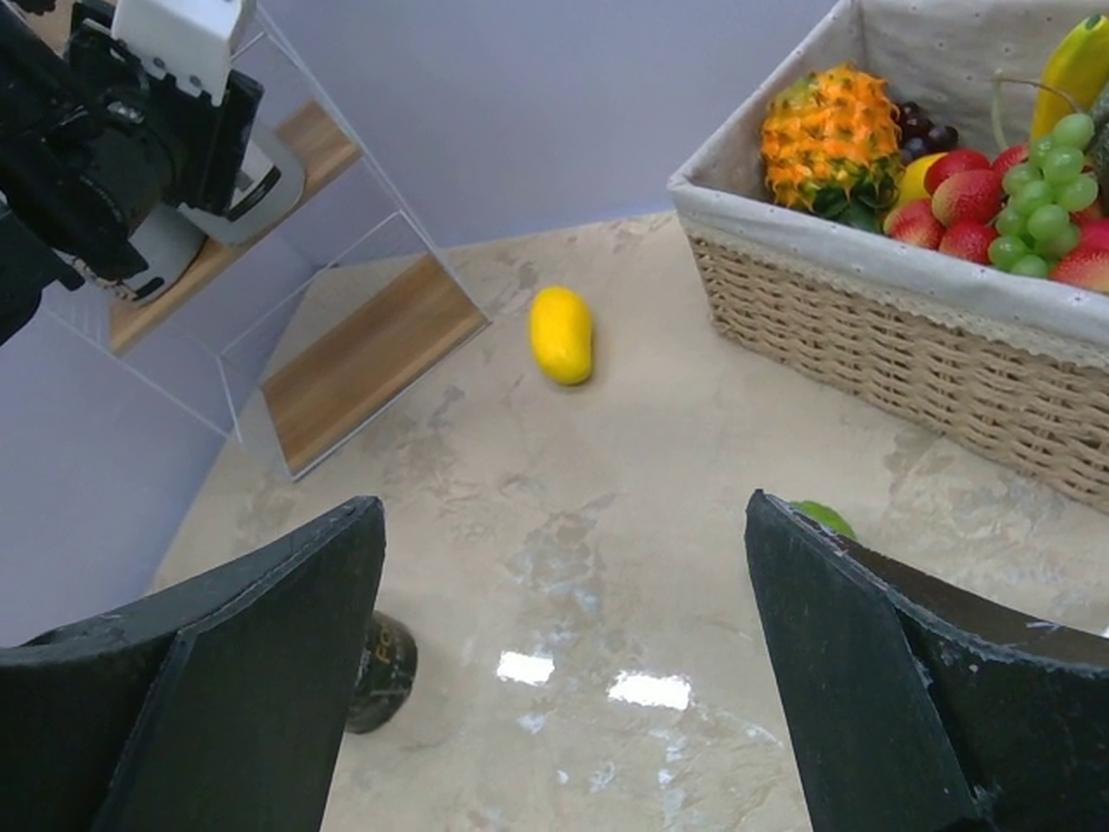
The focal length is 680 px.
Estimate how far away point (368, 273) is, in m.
0.965
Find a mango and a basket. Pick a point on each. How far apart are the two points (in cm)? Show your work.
Mango: pixel (560, 328), depth: about 67.2 cm
Basket: pixel (988, 356), depth: about 41.3 cm
Gap across the image: about 27.0 cm
Depth gap = 67.2 - 41.3 = 25.9 cm
Straight-line distance = sqrt(gap across the image^2 + depth gap^2) = sqrt(27.0^2 + 25.9^2) = 37.4 cm
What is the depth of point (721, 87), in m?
0.658
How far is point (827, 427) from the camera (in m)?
0.555
